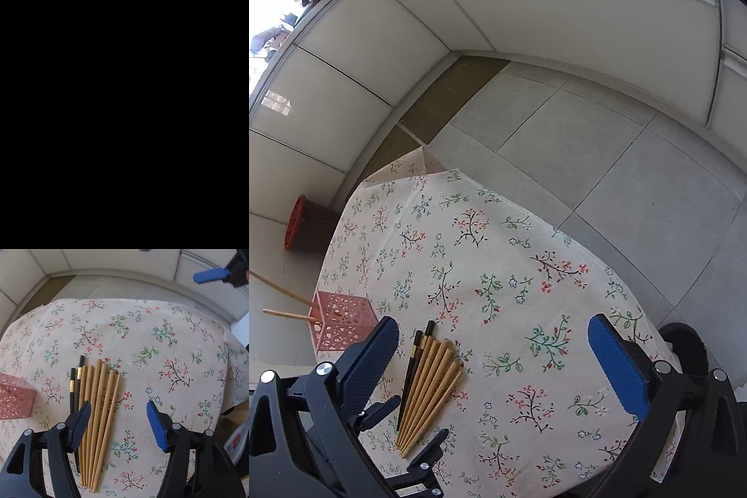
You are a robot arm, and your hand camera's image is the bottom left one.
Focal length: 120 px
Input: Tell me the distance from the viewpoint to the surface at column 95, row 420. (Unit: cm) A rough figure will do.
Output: 17
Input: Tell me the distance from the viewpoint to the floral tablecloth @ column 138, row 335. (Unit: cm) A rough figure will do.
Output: 19
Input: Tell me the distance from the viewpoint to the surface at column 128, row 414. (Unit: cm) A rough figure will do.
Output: 17
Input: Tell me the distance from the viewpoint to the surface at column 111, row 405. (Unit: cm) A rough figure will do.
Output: 17
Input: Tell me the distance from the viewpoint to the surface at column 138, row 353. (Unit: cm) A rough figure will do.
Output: 19
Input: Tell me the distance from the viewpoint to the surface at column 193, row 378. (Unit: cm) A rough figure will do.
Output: 17
